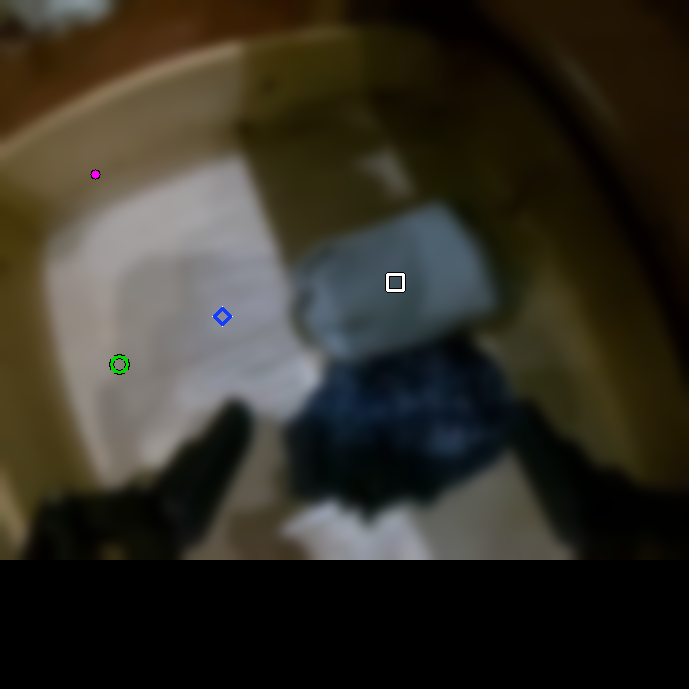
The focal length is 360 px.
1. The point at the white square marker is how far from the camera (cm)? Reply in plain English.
The depth is 13.6 cm.
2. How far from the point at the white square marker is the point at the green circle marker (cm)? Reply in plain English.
Estimated: 13.4 cm.
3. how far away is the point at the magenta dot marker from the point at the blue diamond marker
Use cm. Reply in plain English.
Straight line: 9.9 cm.
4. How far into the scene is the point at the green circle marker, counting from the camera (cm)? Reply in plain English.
It's about 14.6 cm away.
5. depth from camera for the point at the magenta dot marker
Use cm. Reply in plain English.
14.3 cm.
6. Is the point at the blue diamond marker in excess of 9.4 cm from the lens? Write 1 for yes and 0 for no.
1
